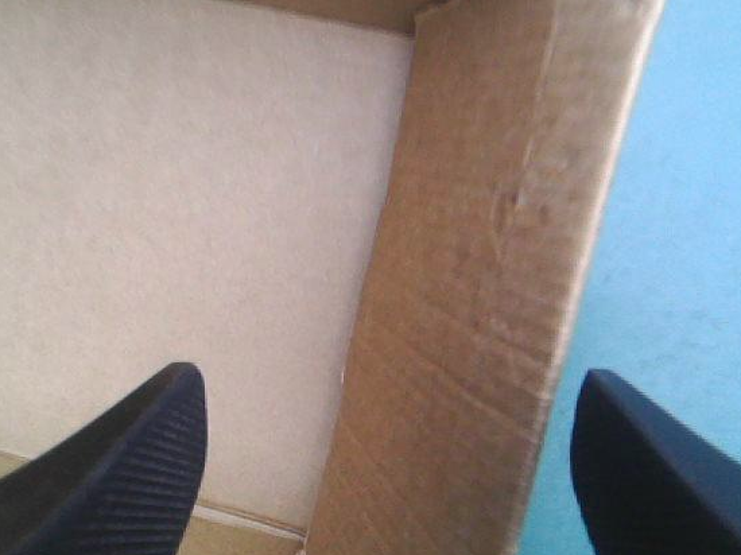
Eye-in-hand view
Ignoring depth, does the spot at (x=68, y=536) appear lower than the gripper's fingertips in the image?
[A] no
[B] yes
B
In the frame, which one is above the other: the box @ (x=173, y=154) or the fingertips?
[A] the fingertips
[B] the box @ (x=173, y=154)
B
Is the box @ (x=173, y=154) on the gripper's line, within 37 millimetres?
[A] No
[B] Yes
A
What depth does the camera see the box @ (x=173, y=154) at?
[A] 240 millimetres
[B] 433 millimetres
A
